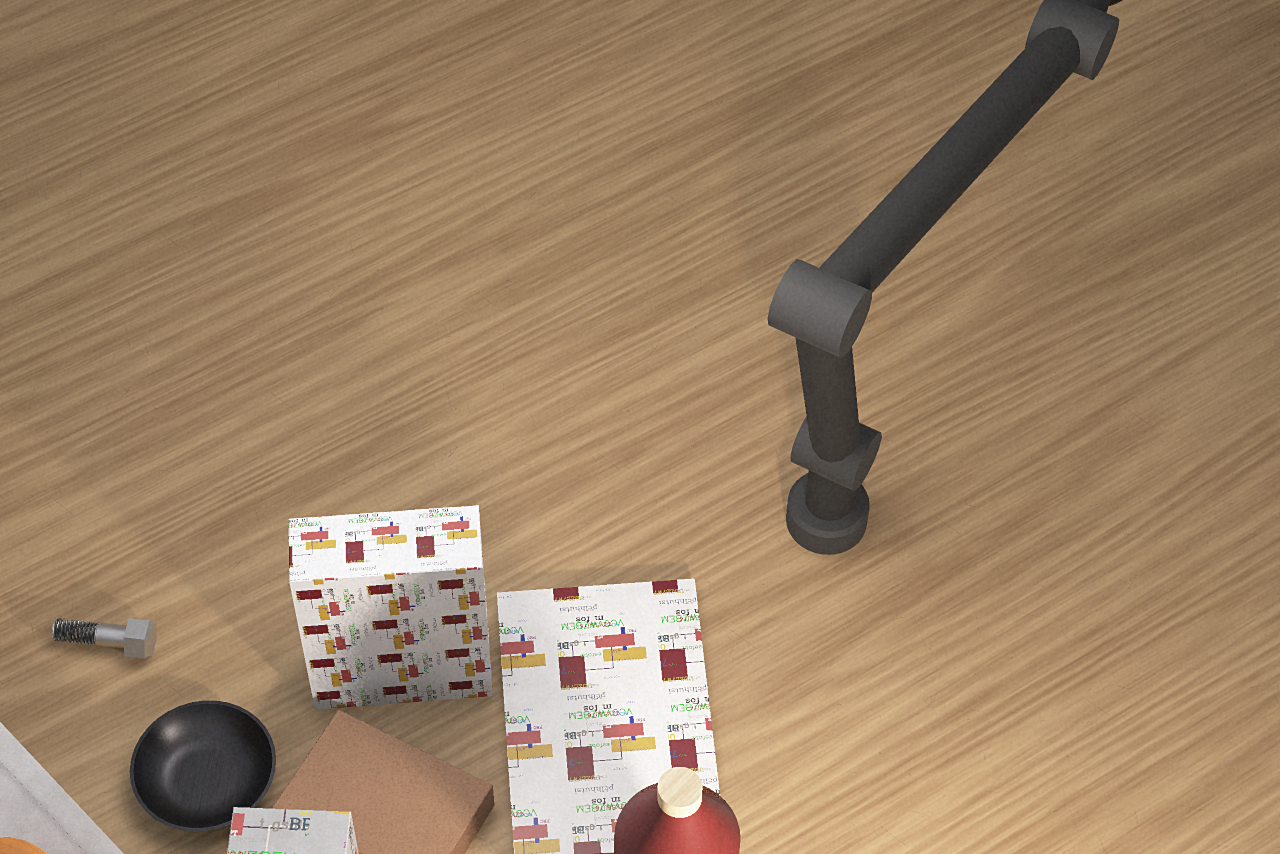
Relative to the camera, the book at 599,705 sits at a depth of 2.08m.
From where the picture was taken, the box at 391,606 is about 1.96m away.
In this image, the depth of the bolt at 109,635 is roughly 2.10m.
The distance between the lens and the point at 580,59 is 2.49m.
